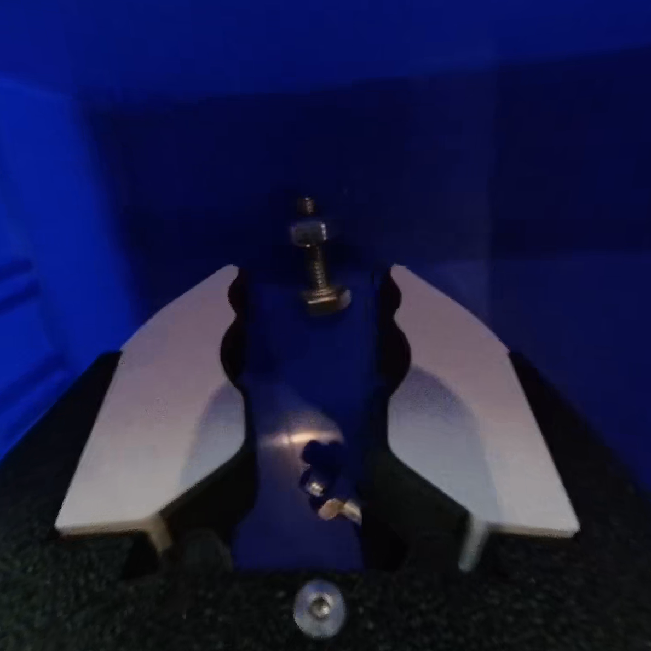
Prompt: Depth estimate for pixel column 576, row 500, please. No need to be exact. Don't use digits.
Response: Seven centimetres.

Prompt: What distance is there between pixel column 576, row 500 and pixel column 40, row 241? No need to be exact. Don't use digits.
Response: Twelve centimetres.

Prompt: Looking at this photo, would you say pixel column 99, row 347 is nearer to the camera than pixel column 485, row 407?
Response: No.

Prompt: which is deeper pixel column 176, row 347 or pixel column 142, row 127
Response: Pixel column 142, row 127.

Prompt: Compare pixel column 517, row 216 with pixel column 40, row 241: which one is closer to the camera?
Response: Pixel column 40, row 241.

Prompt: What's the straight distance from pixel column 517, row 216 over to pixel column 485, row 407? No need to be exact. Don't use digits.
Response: Nine centimetres.

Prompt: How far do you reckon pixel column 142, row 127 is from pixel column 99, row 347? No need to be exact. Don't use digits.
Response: Seven centimetres.

